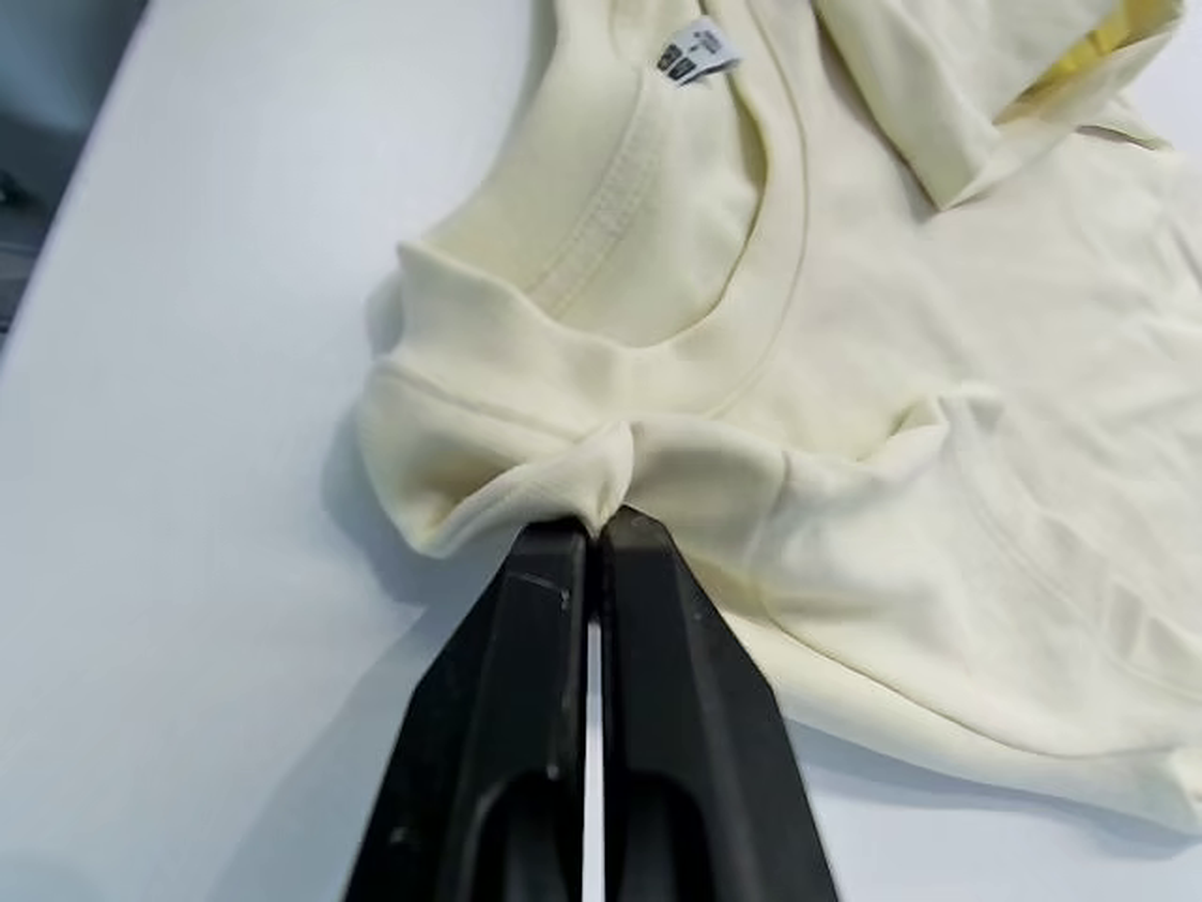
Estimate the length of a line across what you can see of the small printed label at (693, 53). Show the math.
Actual span: about 1.1 cm
Edge pixels: (679, 33), (706, 73)
Span in pixels = sqrt((706 - 679)^2 + (73 - 33)^2) = 48 px
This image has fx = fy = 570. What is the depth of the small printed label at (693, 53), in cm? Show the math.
Depth = focal length * actual span / span in pixels = 570 * 1.1 / 48 = 13.1 cm
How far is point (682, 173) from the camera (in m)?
0.117
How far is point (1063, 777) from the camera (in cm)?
15.1
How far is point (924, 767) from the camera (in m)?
0.138
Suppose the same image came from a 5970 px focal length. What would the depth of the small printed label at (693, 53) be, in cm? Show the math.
Depth = focal length * actual span / span in pixels = 5970 * 1.1 / 48 = 136.8 cm
